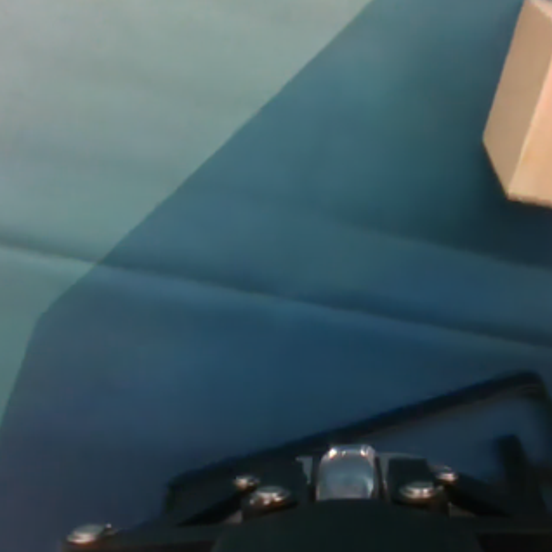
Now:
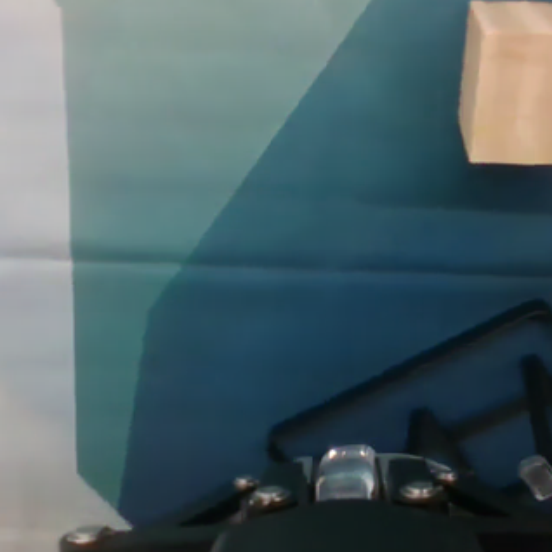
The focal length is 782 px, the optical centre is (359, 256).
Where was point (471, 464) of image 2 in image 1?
hidden
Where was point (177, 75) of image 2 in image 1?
[133, 17]
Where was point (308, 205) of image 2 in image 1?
[273, 214]
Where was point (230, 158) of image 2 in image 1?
[183, 138]
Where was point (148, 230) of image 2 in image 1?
[58, 212]
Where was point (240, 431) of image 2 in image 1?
[134, 479]
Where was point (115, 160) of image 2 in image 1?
[29, 114]
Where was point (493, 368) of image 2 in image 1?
[460, 445]
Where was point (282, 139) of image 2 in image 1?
[256, 126]
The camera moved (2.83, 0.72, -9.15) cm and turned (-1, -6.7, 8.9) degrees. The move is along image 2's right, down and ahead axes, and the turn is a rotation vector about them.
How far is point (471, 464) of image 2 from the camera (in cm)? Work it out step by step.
Same point in image 1: hidden, so can't triangulate
Depth ≈ 51.4 cm
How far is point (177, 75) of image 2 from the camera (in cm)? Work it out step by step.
Same point in image 1: (133, 17)
Lens distortion: small
Corrected for the turn = (133, 17) rotated by (1, 6.7, -8.9) degrees = (194, 39)
Shift in y = 39 − 75 = -36 px
Pixels from centre = 39 − 256 = -217 px
Depth = (focal length × move down − pixels from centre × move ahead) / shift = (782 × 0.72 − (-217) × (-9.15)) / (-36) = (563.04 − 1985.55) / (-36) = -1422.51 / (-36) = 39.5 cm
